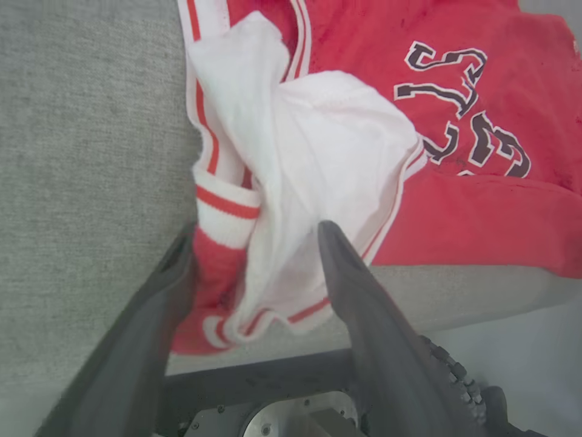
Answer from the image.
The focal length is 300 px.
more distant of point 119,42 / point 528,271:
point 528,271
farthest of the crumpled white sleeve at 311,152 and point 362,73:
point 362,73
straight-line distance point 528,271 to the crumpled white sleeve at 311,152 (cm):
28.1
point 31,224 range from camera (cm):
11.3
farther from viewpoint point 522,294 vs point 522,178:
point 522,294
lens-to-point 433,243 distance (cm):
21.0
